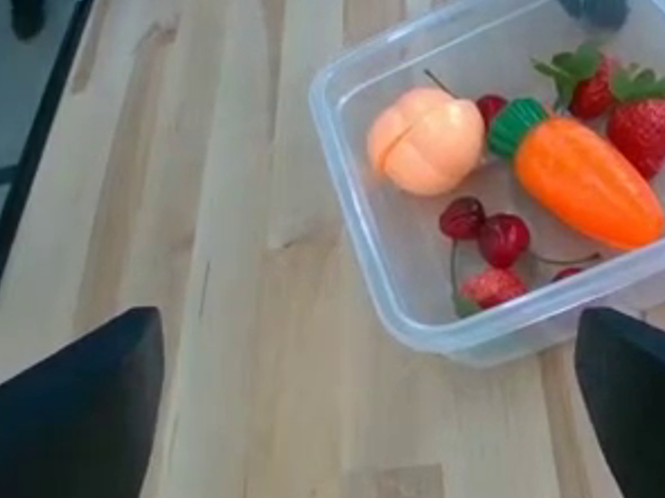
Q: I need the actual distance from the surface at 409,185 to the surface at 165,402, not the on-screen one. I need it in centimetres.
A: Close to 15.8 cm.
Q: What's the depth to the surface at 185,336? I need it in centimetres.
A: Somewhere near 37.8 cm.
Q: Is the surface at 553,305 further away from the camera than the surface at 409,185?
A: Nope
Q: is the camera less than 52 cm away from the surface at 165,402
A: Yep
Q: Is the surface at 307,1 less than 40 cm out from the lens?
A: Nope
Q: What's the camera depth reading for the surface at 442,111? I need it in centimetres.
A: That's 33.6 cm.
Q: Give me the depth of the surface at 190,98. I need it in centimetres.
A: It's about 49.1 cm away.
